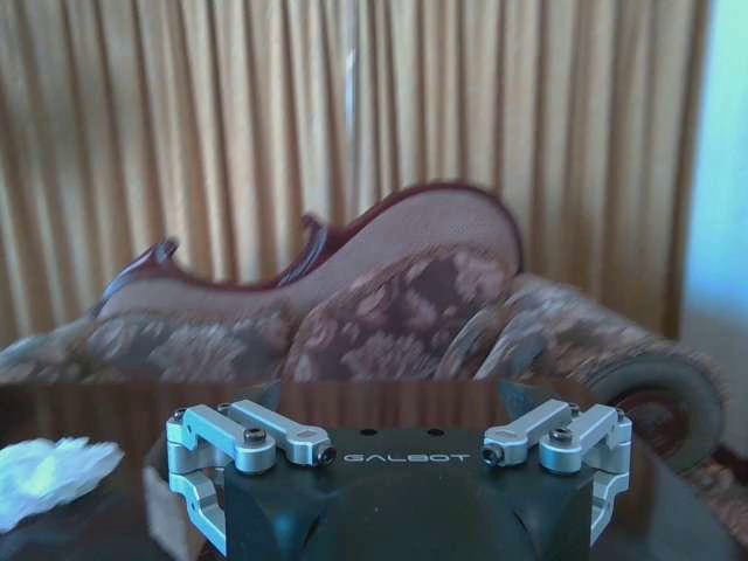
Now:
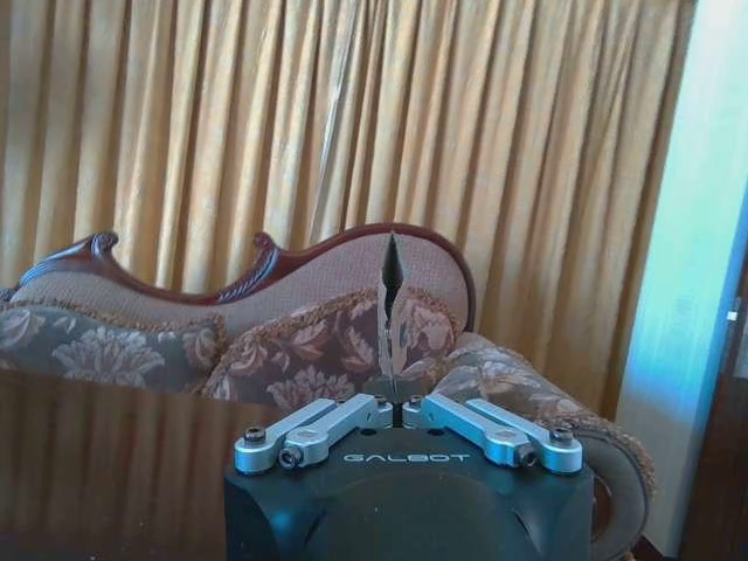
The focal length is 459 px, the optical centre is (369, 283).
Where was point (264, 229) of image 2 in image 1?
[307, 208]
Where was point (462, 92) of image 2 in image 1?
[477, 31]
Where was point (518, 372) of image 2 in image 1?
[578, 306]
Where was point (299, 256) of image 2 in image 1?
[347, 230]
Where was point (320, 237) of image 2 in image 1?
[361, 205]
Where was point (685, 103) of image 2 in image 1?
out of view
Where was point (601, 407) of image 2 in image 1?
[665, 325]
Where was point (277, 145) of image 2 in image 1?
[303, 123]
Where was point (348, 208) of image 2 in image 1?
[382, 171]
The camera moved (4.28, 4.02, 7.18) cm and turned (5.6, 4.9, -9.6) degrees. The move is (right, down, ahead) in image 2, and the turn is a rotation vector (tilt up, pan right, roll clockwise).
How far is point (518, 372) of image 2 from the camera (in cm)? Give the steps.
Same point in image 1: (578, 306)
Lens distortion: small
Corrected for the turn = (578, 306) rotated by (-5.6, -4.9, 9.6) degrees = (525, 380)
Parallax in y = 380 - 372 = 8 px, too small to triangulate
Depth ≈ 116.4 cm
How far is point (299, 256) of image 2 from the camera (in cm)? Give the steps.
Same point in image 1: (347, 230)
Lens distortion: small
Corrected for the turn = (347, 230) rotated by (-5.6, -4.9, 9.6) degrees = (313, 268)
Parallax in x = 313 - 299 = 14 px
Pixels from centre = 313 - 369 = -56 px
Depth = (focal length · move right - pixels from centre · move ahead) / parallax = (459 · 4.28 - (-56) · 7.18) / 14 = (1964.52 - (-402.08)) / 14 = 2366.6 / 14 = 169.0 cm
